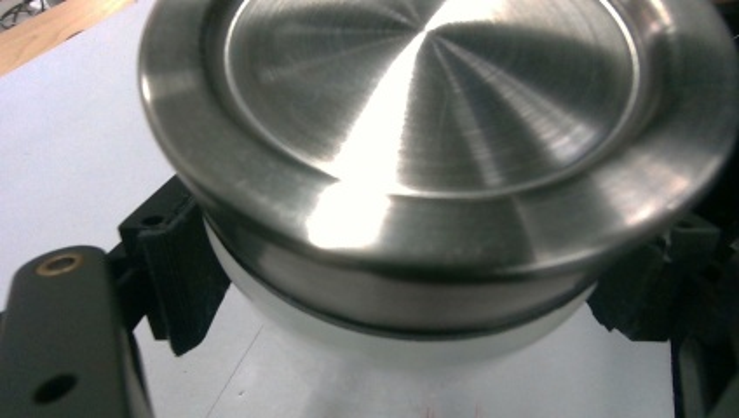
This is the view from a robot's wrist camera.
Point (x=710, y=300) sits 65 millimetres from the camera.
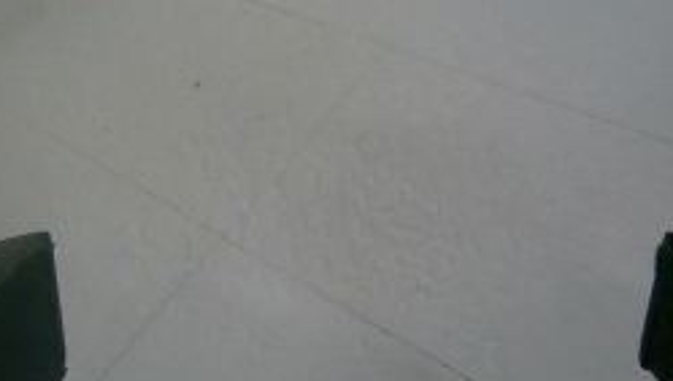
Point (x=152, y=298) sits 161 millimetres from the camera.
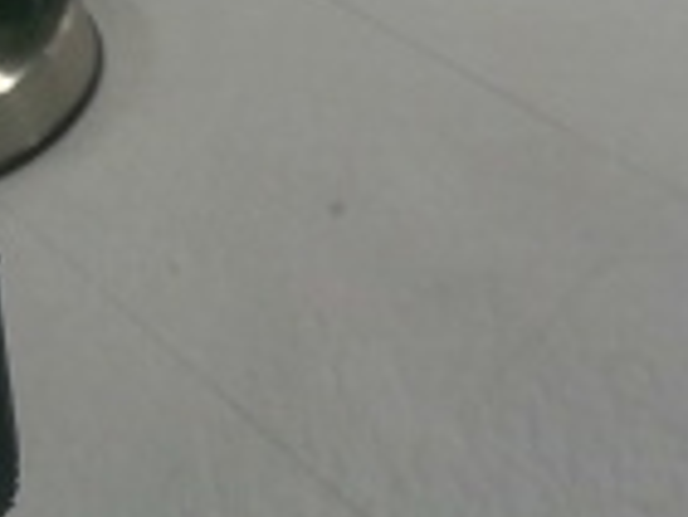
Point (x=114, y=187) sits 231 millimetres from the camera.
